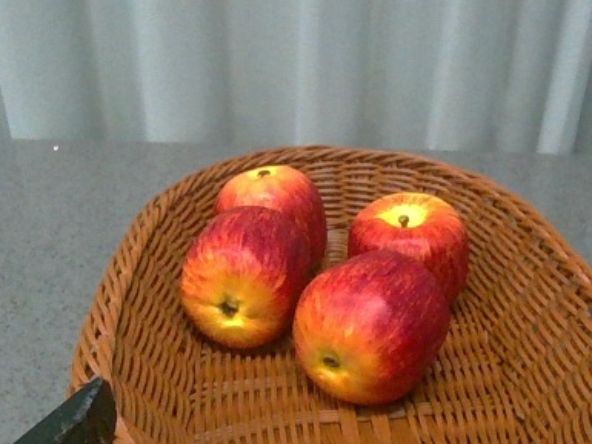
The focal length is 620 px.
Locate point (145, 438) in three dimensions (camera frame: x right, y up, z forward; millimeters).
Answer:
(-55, -79, 220)

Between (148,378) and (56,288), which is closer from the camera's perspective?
(148,378)

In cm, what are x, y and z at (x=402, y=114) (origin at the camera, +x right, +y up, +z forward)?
(11.6, 11.7, 67.7)

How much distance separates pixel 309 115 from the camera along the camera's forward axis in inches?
25.75

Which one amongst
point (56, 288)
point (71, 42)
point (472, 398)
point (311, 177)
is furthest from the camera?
point (71, 42)

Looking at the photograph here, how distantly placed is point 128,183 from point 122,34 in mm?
184

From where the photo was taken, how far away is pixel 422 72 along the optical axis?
64.9cm

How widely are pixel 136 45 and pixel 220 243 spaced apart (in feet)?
1.324

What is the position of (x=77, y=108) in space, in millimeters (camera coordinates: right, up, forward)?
(-241, 125, 690)

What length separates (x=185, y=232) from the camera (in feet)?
1.250

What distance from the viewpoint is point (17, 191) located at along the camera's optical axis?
54.9 cm

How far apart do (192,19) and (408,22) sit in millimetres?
218

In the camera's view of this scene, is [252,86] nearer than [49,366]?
No

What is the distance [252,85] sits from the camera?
2.237 feet

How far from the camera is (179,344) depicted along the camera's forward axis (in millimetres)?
312

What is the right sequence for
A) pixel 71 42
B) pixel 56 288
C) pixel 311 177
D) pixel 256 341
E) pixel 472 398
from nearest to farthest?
pixel 472 398
pixel 256 341
pixel 56 288
pixel 311 177
pixel 71 42

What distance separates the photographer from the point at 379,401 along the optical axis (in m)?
0.275

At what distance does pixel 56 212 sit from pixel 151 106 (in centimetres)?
19.4

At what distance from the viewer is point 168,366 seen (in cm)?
29.2

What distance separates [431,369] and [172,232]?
0.556ft

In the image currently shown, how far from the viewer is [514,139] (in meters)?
0.680

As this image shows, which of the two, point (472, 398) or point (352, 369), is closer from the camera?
point (352, 369)

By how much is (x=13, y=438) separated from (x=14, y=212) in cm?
26.8
